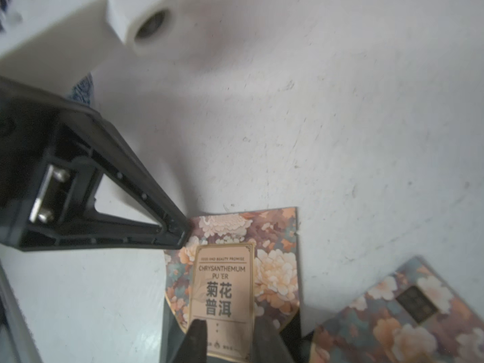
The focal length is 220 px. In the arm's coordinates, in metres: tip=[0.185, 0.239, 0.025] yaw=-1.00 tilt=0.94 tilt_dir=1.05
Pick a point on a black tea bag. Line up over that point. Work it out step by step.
Black tea bag: pixel (230, 282)
Where the gripper would land: (234, 319)
Offset right in the picture ≈ -0.002 m
Offset up in the picture ≈ 0.016 m
Picture right, in the arm's axes = (cos(yaw), sin(yaw)) = (cos(-1.00), sin(-1.00)) = (0.540, -0.841)
Picture up, in the arm's axes = (-sin(yaw), cos(yaw)) = (0.841, 0.540)
Move = offset right × picture right + offset up × picture up = -0.002 × (0.540, -0.841) + 0.016 × (0.841, 0.540) = (0.012, 0.010) m
Target = tip + move = (0.185, 0.239) + (0.012, 0.010) = (0.197, 0.249) m
Length of the move = √(0.012² + 0.010²) = 0.016 m
Lined up before the move (within 0.02 m)? 0.016 < 0.02, so yes
